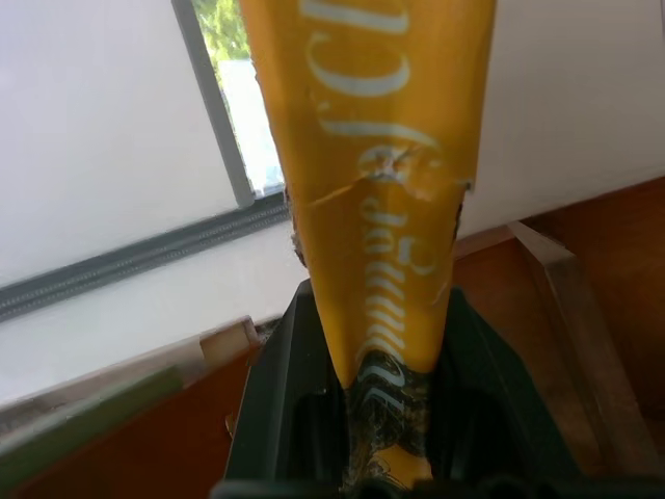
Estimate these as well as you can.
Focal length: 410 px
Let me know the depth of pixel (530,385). About 63 millimetres.
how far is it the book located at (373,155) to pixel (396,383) About 35 millimetres.
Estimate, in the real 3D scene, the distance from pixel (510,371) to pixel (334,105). About 48 millimetres.
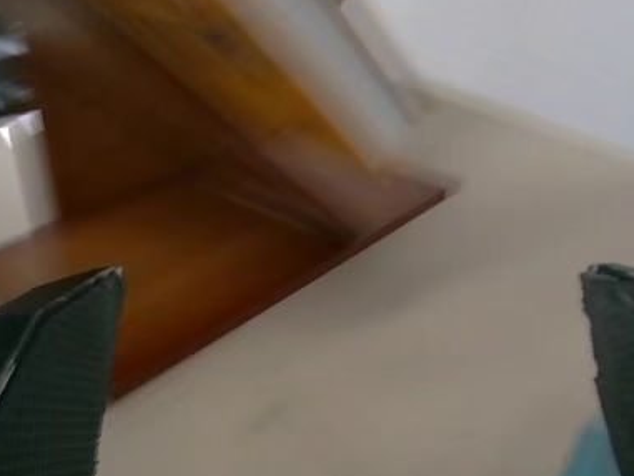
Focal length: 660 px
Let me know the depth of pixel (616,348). About 91 millimetres.
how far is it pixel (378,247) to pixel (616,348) About 321 millimetres.
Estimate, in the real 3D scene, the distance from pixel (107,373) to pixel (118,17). About 211 millimetres.
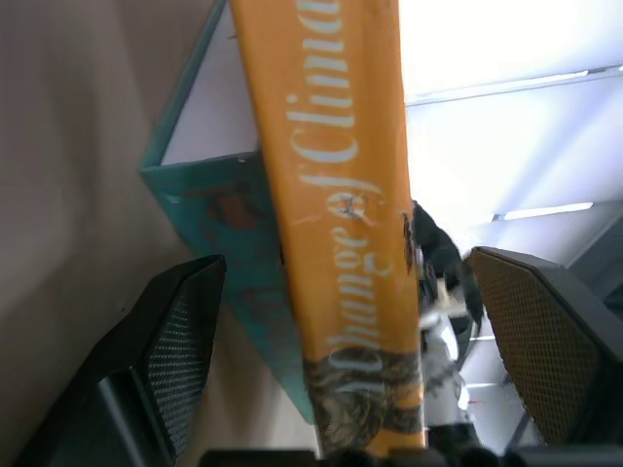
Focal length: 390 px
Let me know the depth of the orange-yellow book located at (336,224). About 73 millimetres.
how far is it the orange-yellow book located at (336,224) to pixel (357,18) About 36 millimetres.
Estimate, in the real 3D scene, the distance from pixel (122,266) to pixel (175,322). About 25 millimetres.
